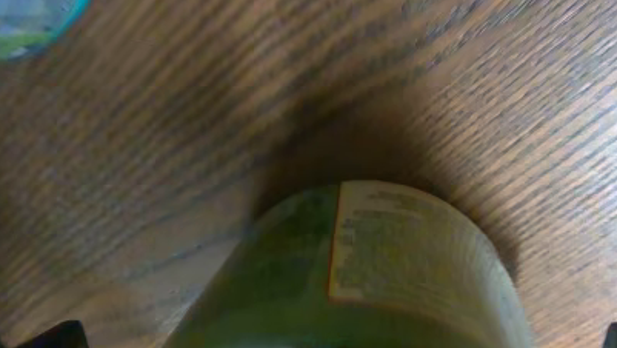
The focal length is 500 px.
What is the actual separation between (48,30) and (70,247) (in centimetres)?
5.7

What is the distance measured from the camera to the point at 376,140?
0.354ft

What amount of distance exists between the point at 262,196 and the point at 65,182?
0.050 m

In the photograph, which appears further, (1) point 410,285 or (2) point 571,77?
(2) point 571,77

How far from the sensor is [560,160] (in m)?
0.101

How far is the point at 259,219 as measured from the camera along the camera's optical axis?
119 mm

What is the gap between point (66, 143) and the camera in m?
0.123

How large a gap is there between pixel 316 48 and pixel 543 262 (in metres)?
0.070

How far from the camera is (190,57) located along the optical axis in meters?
0.110

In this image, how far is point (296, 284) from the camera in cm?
7.3

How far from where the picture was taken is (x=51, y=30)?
0.105m

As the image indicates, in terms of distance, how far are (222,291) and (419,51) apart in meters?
0.060

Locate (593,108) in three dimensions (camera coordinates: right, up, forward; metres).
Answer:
(0.058, 0.013, 0.097)

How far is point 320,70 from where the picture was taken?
10.5 cm

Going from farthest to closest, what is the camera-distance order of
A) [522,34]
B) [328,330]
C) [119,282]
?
[119,282] → [522,34] → [328,330]

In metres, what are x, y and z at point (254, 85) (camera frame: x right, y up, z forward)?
(-0.011, 0.019, 0.109)

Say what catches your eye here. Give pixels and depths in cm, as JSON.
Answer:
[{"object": "jar", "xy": [390, 273], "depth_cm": 7.2}]

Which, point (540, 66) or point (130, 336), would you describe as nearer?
point (540, 66)
